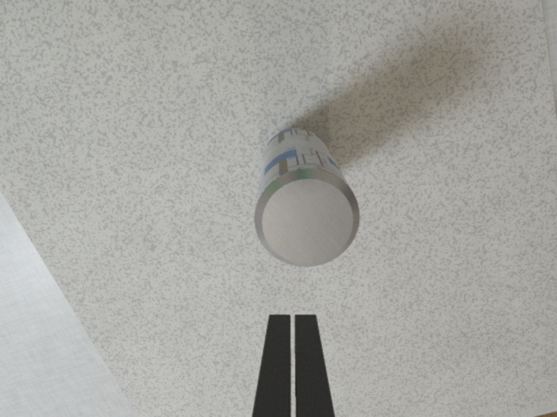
Tell me the distance from the camera to the can near (304, 201).
A) 134mm B) 202mm C) 89mm D) 60mm
=> B
Tell me the distance from the camera to the surface at (298, 143).
A) 260mm B) 140mm
=> A
Tell me the distance from the camera to the surface at (152, 37).
A) 144mm B) 300mm
=> B
